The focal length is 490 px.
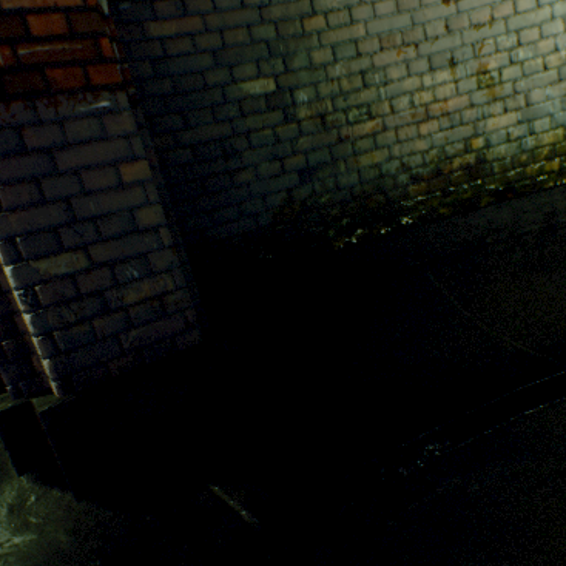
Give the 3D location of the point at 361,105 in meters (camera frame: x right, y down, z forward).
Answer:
(0.49, -1.10, 3.33)

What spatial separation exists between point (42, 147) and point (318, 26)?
199 cm

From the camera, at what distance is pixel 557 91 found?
3.50 m

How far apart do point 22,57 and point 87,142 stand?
1.12 ft

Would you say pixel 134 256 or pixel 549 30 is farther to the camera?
pixel 549 30

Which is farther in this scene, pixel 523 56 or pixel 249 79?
pixel 523 56

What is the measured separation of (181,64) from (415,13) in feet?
5.06

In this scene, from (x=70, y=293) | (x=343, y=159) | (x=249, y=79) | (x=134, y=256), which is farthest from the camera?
(x=343, y=159)

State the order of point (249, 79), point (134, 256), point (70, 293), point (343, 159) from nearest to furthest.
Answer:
1. point (70, 293)
2. point (134, 256)
3. point (249, 79)
4. point (343, 159)

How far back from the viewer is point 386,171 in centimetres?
340

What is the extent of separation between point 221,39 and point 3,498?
2.61 metres

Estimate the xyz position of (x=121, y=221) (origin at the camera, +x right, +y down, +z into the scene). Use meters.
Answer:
(-0.67, -0.24, 2.06)

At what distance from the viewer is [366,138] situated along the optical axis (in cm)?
335

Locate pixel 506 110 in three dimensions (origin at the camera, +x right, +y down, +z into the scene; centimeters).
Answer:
(148, -112, 350)

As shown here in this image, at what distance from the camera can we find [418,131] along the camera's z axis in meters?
3.44

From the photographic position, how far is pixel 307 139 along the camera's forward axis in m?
3.23

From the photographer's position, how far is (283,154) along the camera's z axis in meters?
3.17

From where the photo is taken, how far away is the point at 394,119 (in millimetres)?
3391

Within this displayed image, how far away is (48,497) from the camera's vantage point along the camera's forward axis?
1847mm

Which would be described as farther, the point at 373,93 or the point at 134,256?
the point at 373,93

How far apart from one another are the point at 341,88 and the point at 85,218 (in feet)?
6.47

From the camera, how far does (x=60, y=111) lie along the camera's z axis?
1961mm

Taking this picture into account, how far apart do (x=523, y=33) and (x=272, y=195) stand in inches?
76.7
